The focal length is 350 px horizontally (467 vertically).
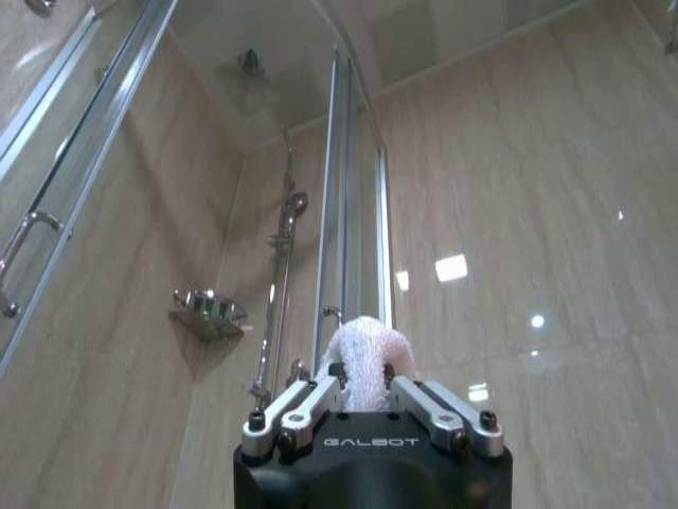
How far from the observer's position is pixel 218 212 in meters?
1.596

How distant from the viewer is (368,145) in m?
1.341

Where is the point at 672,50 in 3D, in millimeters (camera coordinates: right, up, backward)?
(1073, 504, -1087)

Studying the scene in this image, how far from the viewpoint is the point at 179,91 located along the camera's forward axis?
1494 mm

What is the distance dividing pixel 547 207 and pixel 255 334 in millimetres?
1053

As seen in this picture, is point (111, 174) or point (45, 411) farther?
point (111, 174)

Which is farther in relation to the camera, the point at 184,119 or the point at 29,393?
the point at 184,119

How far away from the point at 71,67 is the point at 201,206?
577mm

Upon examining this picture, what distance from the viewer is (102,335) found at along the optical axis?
3.313ft

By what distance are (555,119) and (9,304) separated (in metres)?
1.491

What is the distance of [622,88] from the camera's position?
1118 millimetres

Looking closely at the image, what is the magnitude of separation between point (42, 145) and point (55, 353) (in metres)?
0.422

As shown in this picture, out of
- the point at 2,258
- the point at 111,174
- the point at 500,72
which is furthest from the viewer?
the point at 500,72

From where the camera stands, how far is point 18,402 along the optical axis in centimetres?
82.3

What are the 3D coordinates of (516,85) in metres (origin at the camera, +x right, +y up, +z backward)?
(0.693, 0.512, -1.325)

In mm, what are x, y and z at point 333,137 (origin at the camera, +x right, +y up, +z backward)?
(-20, 257, -957)

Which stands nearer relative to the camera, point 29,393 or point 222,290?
point 29,393

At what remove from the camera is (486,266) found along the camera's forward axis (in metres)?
1.054

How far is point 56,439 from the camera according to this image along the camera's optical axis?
87.1 centimetres

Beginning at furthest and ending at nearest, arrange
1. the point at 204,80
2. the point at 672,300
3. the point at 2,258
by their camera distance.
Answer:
the point at 204,80 → the point at 672,300 → the point at 2,258

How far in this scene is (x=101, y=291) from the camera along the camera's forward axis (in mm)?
1030

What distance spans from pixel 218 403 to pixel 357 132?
878 millimetres

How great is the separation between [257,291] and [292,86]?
0.756 metres
